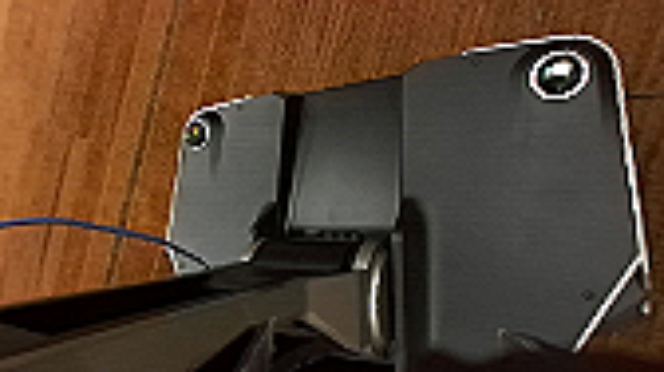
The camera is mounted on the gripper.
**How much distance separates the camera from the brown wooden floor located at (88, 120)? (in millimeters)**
1207

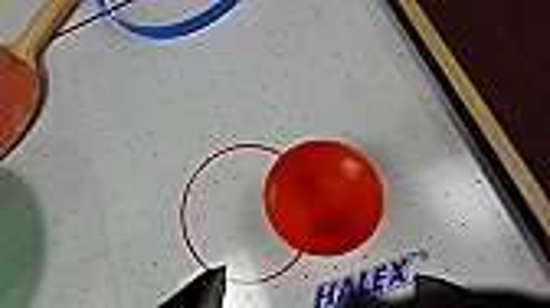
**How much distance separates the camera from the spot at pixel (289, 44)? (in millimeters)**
293

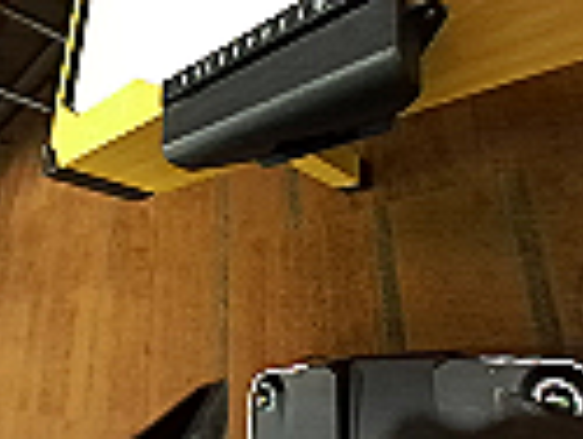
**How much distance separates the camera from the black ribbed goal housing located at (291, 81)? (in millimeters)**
286

